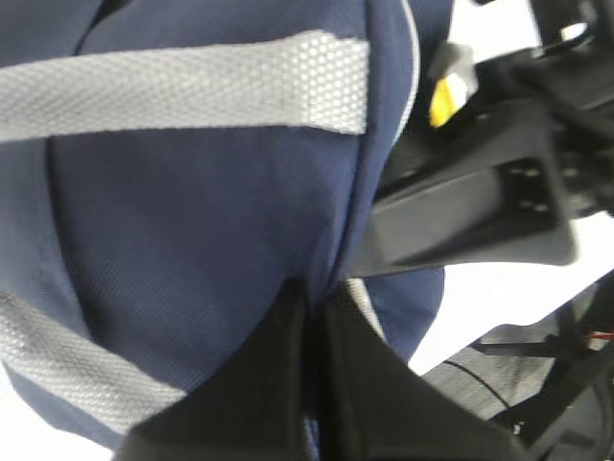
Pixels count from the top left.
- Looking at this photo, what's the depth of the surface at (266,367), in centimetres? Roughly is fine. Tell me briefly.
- The range from the camera to the surface at (266,367) is 8 cm.
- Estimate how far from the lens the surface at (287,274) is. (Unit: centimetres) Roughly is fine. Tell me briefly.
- The surface at (287,274) is at a depth of 12 cm.
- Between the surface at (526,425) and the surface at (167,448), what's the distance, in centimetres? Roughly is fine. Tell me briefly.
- From the surface at (526,425) to the surface at (167,448) it is 57 cm.
